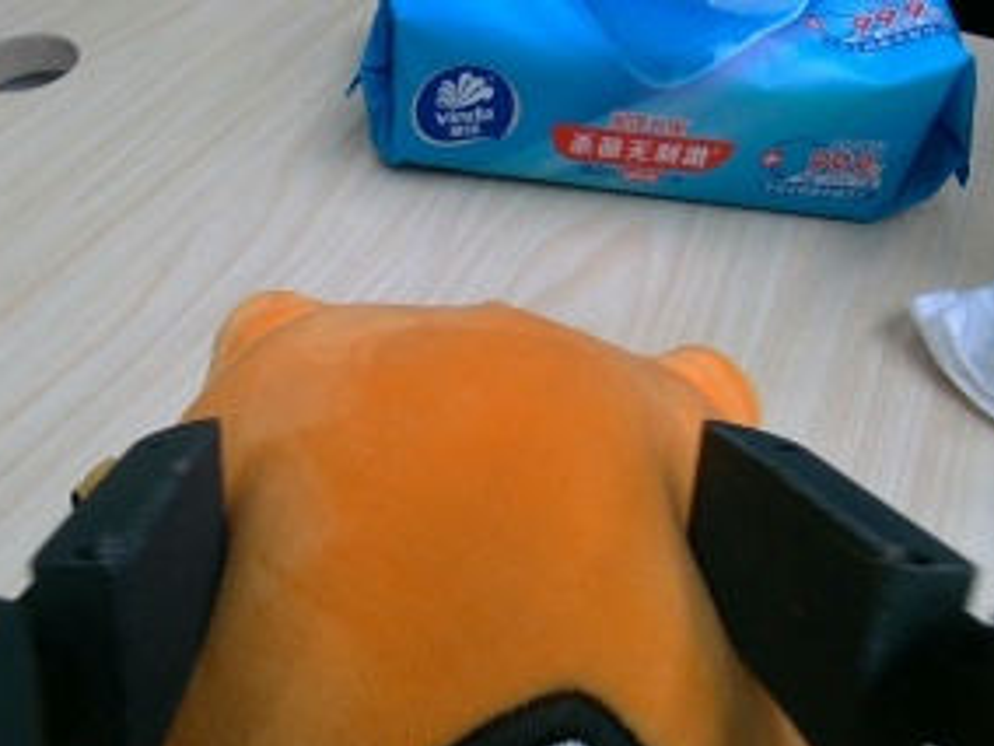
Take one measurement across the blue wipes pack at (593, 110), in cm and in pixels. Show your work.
True size: about 19.7 cm
Endpoints: (369, 110), (971, 110)
Size in pixels = 971 - 369 = 602 px
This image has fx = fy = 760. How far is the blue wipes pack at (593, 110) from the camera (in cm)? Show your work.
Depth = focal length * true size / size in pixels = 760 * 19.7 / 602 = 24.9 cm
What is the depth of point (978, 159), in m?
0.297
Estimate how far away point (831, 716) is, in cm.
7.3
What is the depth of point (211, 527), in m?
0.092
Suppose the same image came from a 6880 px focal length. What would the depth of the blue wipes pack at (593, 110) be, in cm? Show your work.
Depth = focal length * true size / size in pixels = 6880 * 19.7 / 602 = 225.1 cm
